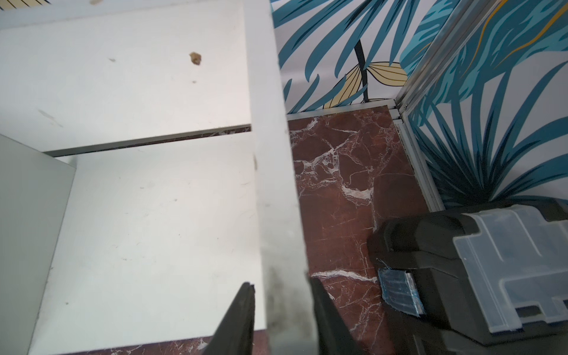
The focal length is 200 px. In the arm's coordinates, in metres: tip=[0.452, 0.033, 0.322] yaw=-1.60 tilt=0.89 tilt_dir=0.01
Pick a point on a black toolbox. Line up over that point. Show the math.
Black toolbox: at (445, 245)
Spot straight below the gripper: (283, 282)
Gap right in the image ≈ 0.175 m
Gap up in the image ≈ 0.032 m
Image right, in the arm's axes = (cos(yaw), sin(yaw)) = (cos(-1.60), sin(-1.60)) = (-0.029, -1.000)
Image up, in the arm's axes = (-sin(yaw), cos(yaw)) = (1.000, -0.029)
Move = gap right × image right + gap up × image up = 0.175 × (-0.029, -1.000) + 0.032 × (1.000, -0.029) = (0.027, -0.176) m
Goal = tip + move = (0.452, 0.033) + (0.027, -0.176) = (0.479, -0.143) m
Length of the move = √(0.027² + (-0.176)²) = 0.178 m
Lined up to begin with (within 0.02 m)? 0.178 ≥ 0.02, so no
